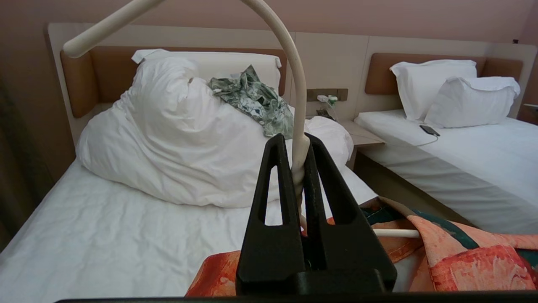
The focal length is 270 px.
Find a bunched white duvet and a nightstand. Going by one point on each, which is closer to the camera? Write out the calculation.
Bunched white duvet: at (167, 143), depth ≈ 91.8 cm
Nightstand: at (361, 137), depth ≈ 178.5 cm
Compare the depths: 91.8 < 178.5
Closer: bunched white duvet
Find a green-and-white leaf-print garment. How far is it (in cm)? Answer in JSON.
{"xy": [256, 103], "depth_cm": 95.7}
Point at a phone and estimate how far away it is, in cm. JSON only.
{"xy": [428, 130], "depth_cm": 170.4}
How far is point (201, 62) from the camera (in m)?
1.319
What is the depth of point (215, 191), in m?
0.904
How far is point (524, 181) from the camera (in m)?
1.189
